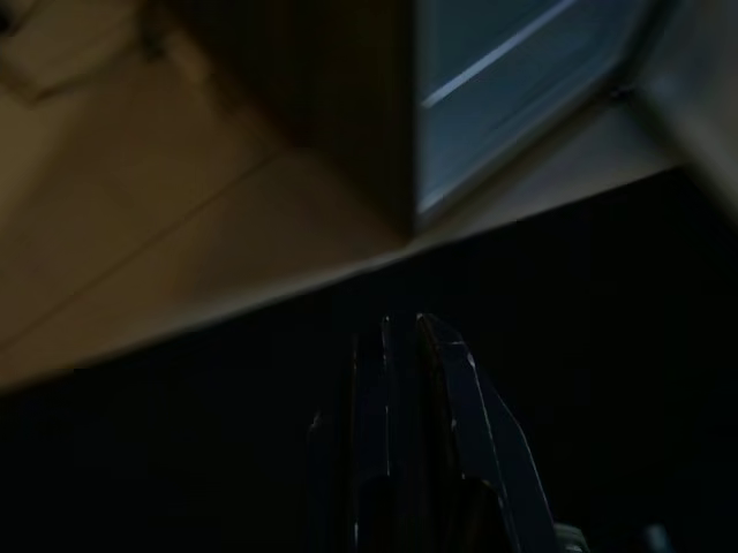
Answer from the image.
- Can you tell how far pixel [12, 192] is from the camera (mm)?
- Around 869 mm.
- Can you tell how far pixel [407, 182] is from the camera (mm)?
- Around 561 mm.
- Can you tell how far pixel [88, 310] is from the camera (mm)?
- Around 793 mm.
